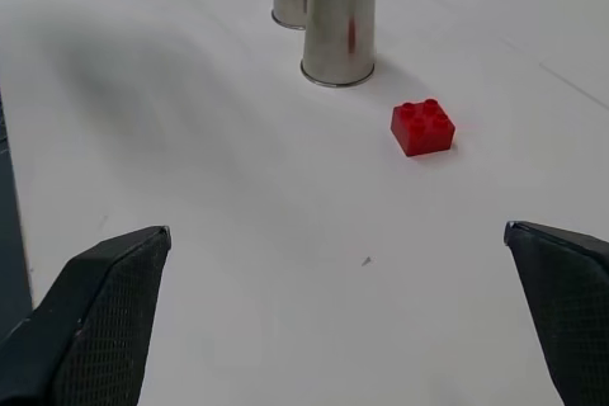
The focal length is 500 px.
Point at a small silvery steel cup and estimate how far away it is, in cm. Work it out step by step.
Location: (339, 37)
Endpoints: (307, 16), (374, 23)
Span in the image = √((374 − 307)² + (23 − 16)²) = 67 px
Real span ≈ 4.8 cm
Depth = focal length × real span ÷ span in the image = 500 × 4.8 ÷ 67 = 35.8 cm
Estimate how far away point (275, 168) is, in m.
0.313
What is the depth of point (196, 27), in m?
0.439
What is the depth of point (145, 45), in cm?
42.4
